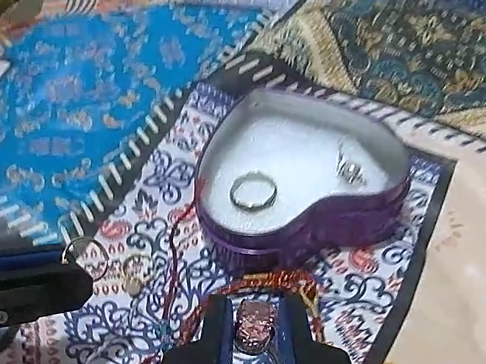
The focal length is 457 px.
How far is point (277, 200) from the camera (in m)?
0.202
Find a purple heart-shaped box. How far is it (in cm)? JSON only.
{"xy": [321, 228], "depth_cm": 19.4}
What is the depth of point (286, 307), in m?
0.110
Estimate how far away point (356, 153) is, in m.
0.215
